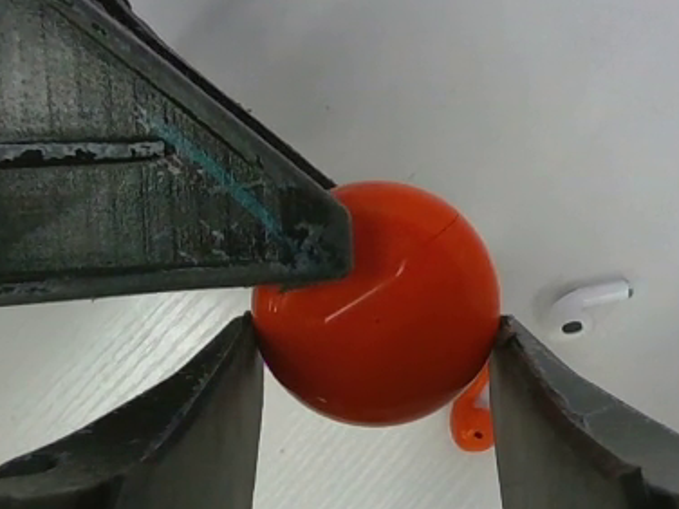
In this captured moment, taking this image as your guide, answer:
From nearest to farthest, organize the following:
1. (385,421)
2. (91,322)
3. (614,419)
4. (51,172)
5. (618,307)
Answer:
1. (614,419)
2. (51,172)
3. (385,421)
4. (618,307)
5. (91,322)

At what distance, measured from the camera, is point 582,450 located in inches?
3.09

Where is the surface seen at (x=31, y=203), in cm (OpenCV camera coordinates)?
(-4.9, -0.8, 11.7)

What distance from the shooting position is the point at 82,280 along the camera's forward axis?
116 mm

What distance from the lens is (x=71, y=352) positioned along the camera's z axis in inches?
10.18

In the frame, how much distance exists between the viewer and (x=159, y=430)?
3.46 inches

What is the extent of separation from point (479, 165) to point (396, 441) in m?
0.099

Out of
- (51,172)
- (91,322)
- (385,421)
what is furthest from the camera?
(91,322)

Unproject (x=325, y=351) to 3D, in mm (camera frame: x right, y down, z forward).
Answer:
(-2, 18, 131)

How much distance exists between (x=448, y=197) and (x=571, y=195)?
42 mm

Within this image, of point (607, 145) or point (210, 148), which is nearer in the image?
point (210, 148)

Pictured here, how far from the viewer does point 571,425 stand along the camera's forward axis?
0.086 m

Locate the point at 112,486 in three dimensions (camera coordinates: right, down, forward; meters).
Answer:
(-0.020, 0.021, 0.065)

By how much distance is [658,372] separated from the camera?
227 millimetres

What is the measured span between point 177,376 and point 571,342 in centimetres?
16.0

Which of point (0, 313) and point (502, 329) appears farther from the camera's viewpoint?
point (0, 313)

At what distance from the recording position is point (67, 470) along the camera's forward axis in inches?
2.90

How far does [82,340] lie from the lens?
0.848 ft

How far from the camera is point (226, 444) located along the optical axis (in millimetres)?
105

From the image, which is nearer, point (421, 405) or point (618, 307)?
point (421, 405)

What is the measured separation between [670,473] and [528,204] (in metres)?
0.178

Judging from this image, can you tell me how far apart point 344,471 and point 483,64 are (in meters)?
0.149

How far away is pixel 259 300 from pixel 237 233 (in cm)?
2.3
